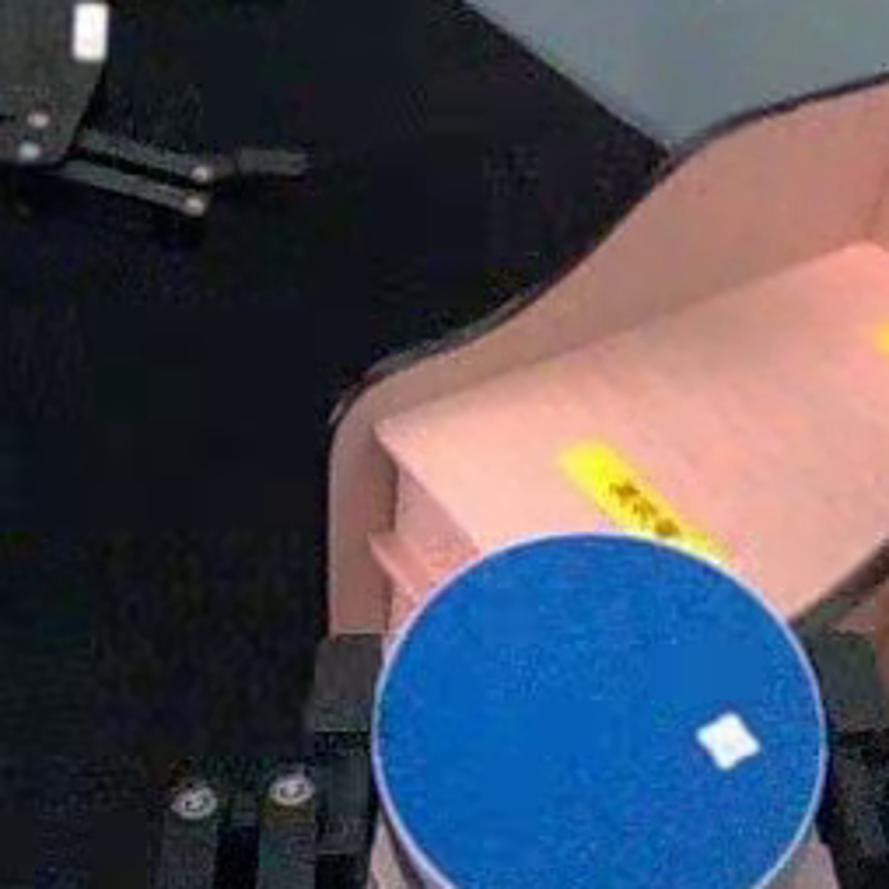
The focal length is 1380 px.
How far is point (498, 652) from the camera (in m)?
0.145
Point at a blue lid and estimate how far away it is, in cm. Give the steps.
Position in the image: (596, 708)
Edge pixels: (376, 742), (824, 742)
Apparent span = 824 - 376 = 448 px
Real span ≈ 4.5 cm
Depth = focal length × real span / apparent span = 1380 × 4.5 / 448 = 13.9 cm
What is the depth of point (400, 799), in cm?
13.5
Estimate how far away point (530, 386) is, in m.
0.342
